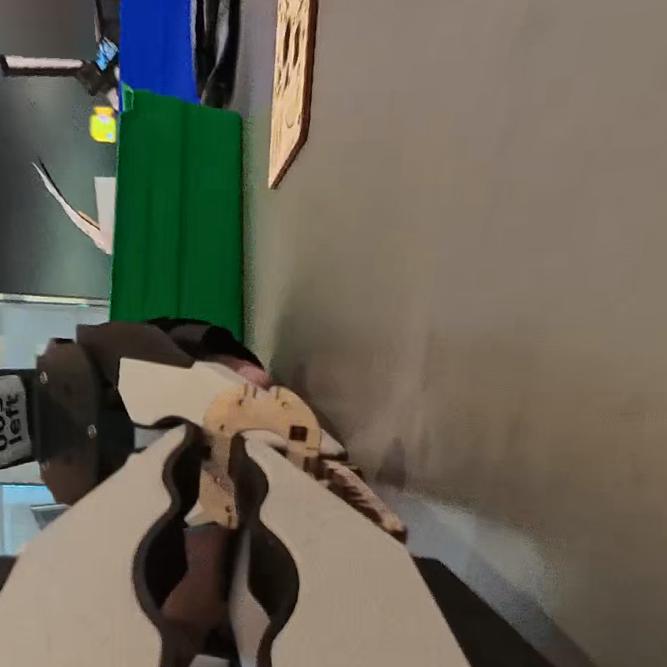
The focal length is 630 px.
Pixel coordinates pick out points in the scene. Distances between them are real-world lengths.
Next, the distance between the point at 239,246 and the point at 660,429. around 0.478 metres
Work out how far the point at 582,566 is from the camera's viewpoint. around 0.090 metres
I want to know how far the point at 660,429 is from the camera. around 0.083 metres
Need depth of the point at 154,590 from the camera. around 0.088 metres
